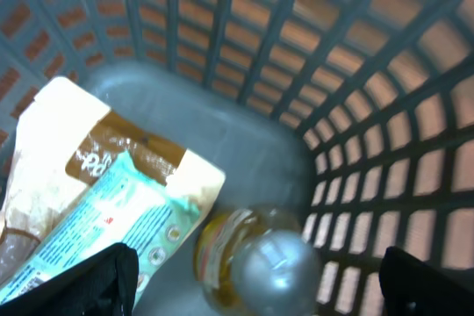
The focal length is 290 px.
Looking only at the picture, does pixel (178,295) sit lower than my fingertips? yes
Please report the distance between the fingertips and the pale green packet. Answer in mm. 142
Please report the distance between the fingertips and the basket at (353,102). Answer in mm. 156
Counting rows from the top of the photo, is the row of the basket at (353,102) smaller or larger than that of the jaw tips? smaller
